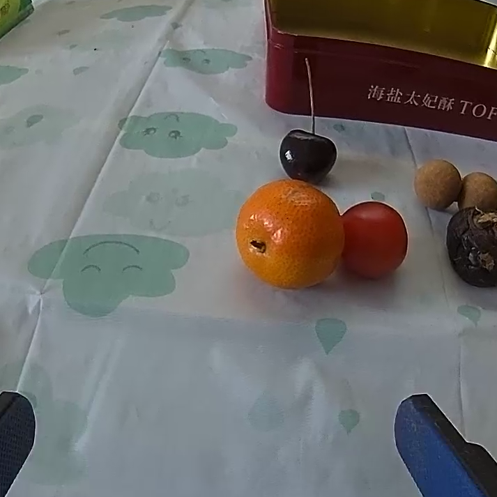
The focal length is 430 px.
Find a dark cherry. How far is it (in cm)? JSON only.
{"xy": [307, 155], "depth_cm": 19.3}
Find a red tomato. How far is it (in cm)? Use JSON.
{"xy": [376, 240], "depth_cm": 15.9}
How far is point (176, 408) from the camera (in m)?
0.14
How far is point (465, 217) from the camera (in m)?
0.17
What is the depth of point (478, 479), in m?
0.07
